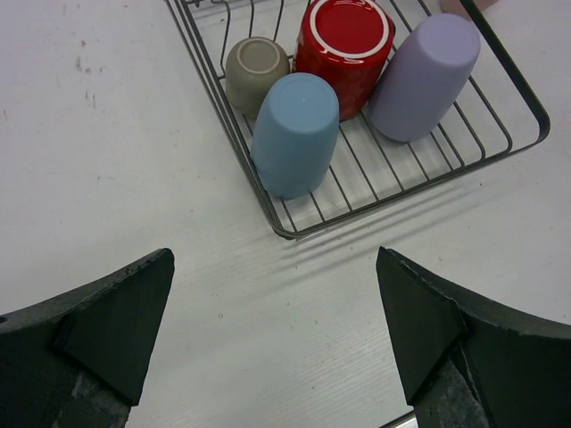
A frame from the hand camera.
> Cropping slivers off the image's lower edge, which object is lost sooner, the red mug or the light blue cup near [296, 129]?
The light blue cup
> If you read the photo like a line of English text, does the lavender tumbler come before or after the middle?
After
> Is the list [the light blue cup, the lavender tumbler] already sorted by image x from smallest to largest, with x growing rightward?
Yes
